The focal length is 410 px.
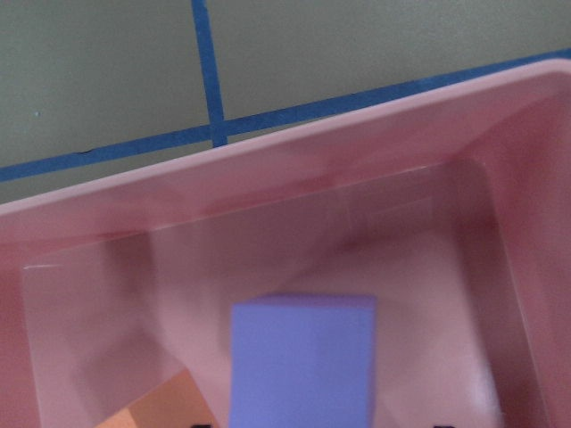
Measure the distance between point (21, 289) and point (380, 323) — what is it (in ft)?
0.77

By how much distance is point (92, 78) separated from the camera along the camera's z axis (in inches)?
10.89

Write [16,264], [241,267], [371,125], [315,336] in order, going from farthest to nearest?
[16,264], [241,267], [315,336], [371,125]

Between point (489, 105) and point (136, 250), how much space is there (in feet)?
0.70

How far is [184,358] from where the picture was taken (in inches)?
9.90

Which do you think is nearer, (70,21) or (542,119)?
(542,119)

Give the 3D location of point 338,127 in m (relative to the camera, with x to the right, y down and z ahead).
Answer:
(0.018, -0.029, 0.138)

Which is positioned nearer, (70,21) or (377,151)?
(377,151)

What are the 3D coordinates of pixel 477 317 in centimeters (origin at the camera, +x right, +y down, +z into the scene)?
(10.4, 5.7, 22.2)

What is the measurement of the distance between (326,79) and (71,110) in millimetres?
172

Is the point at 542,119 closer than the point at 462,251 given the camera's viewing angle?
Yes

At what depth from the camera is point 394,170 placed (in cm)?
22.9

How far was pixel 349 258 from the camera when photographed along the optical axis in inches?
9.29

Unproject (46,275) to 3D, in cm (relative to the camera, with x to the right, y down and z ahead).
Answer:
(-15.9, 4.2, 27.3)

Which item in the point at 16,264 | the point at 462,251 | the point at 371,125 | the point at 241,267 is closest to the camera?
the point at 371,125

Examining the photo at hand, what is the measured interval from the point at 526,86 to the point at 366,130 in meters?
0.05

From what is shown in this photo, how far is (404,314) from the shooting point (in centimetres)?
22.9

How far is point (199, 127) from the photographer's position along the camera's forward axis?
26.0 centimetres

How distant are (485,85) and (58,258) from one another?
0.27 meters

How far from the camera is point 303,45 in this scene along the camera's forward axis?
9.84 inches

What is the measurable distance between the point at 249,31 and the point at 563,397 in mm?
262

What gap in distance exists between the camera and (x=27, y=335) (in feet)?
0.89

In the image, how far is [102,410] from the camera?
0.26m
